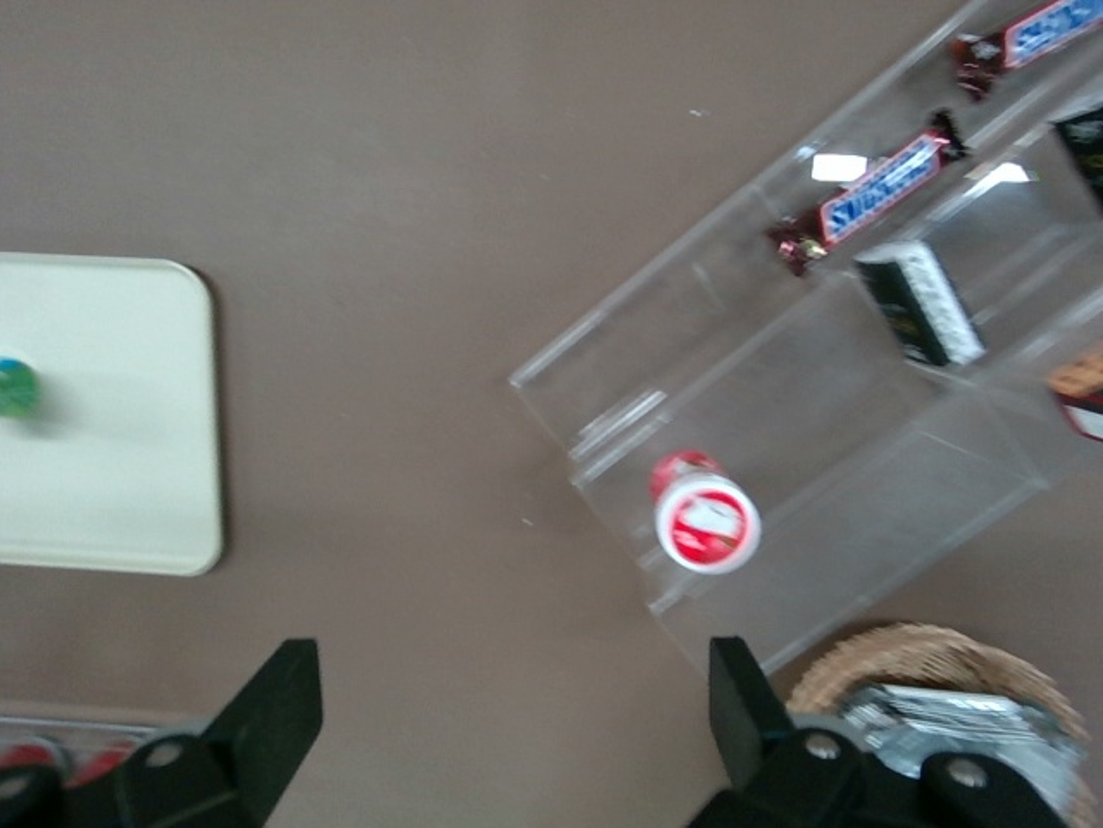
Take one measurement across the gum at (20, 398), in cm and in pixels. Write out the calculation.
Real size ≈ 4.6 cm
Endpoints: (20, 363), (20, 418)
Size in pixels = 418 - 363 = 55 px
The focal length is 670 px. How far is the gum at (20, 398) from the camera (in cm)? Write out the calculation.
Distance = focal length * real size / size in pixels = 670 * 4.6 / 55 = 56.0 cm
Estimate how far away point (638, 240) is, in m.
0.52
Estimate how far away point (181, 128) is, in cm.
51.7
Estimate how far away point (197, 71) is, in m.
0.51
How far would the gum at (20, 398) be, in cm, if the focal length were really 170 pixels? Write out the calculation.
Distance = focal length * real size / size in pixels = 170 * 4.6 / 55 = 14.2 cm
